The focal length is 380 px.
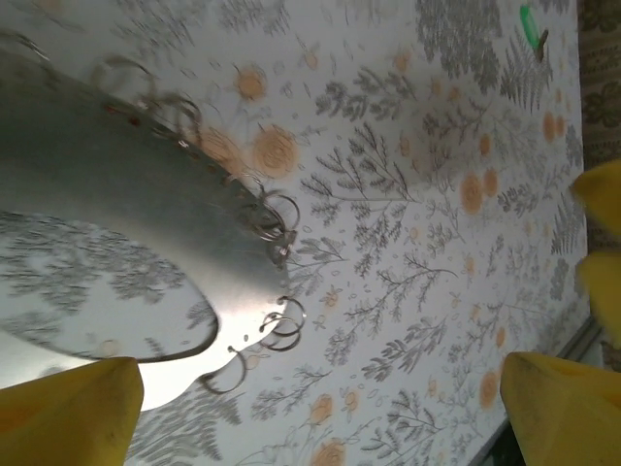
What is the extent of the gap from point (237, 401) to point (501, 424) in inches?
13.48

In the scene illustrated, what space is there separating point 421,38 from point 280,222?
0.200 meters

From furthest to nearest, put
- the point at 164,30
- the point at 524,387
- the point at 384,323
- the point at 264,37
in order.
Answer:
the point at 384,323 > the point at 264,37 > the point at 164,30 > the point at 524,387

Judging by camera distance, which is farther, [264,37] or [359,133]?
[359,133]

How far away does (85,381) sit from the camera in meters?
0.077

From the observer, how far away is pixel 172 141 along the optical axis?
17.2cm

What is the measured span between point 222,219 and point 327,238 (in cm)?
7.5

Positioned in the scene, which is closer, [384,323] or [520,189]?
[384,323]

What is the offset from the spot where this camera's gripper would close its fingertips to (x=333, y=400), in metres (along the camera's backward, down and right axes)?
(-0.152, 0.074, 0.011)

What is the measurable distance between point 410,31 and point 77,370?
0.306 meters

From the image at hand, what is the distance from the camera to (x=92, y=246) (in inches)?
6.14

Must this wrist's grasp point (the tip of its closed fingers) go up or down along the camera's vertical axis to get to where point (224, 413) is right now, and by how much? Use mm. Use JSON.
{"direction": "down", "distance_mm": 59}

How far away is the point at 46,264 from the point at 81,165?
4.1 centimetres

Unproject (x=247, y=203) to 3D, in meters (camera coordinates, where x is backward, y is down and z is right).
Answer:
(-0.198, -0.016, -0.035)

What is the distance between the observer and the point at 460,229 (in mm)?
342

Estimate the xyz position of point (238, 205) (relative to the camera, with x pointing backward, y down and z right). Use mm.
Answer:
(-194, -15, -39)

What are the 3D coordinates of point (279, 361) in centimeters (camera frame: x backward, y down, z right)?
(-21.8, 7.4, -2.0)

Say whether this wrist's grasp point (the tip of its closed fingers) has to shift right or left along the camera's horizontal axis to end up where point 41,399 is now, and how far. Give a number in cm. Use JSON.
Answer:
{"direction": "left", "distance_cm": 5.4}

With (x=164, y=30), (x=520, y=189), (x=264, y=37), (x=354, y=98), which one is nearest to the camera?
(x=164, y=30)

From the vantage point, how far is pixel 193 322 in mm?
184

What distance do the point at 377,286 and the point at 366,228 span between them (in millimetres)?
44

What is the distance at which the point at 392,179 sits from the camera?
0.279m

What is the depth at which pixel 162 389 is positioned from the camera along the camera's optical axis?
0.572 feet

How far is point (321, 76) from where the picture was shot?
0.764 ft

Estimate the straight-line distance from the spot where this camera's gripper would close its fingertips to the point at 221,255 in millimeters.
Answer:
110

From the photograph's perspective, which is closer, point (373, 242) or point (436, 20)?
point (373, 242)

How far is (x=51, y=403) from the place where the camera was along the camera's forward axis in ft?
0.227
